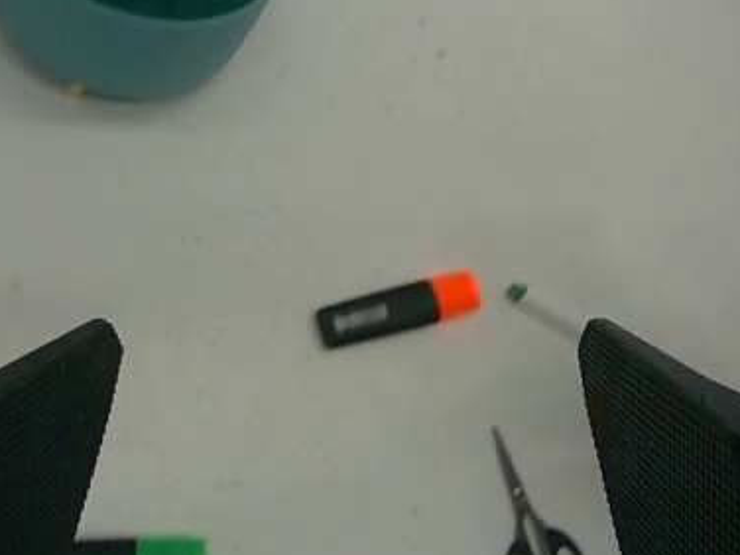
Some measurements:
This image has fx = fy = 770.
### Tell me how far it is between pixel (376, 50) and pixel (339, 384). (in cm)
23.4 cm

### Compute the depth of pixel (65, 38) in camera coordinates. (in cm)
36.4 cm

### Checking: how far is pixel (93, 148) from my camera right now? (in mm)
414 mm

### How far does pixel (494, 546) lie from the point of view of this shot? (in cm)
44.7 cm

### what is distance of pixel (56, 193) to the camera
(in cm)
39.8 cm

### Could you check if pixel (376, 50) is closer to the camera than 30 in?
yes

